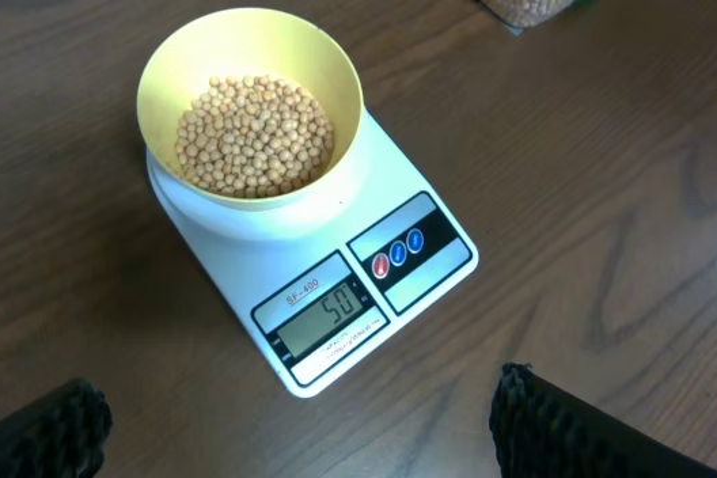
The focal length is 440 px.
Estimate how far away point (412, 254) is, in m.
0.283
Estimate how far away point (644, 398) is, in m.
0.280
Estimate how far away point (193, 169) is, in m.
0.258
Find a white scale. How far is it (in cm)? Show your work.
Location: (330, 266)
Edges: (216, 285), (399, 151)
Apparent size = √((399 − 216)² + (285 − 151)²) = 227 px
Actual size ≈ 15.0 cm
Distance = focal length × actual size ÷ apparent size = 440 × 15.0 ÷ 227 = 29.1 cm
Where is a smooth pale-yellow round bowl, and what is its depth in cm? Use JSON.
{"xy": [239, 42], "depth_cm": 26.3}
